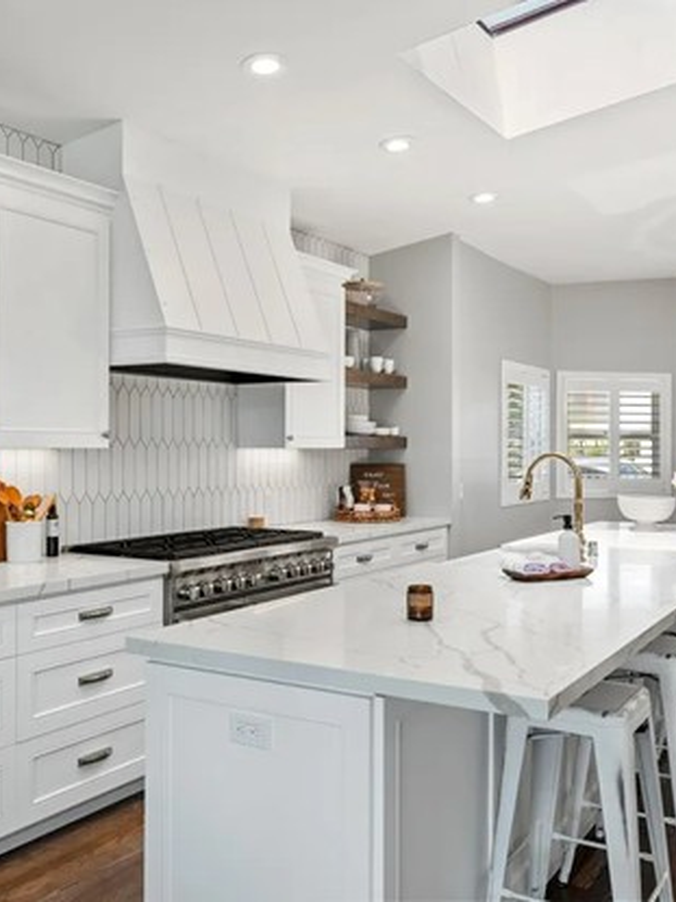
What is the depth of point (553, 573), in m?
3.096
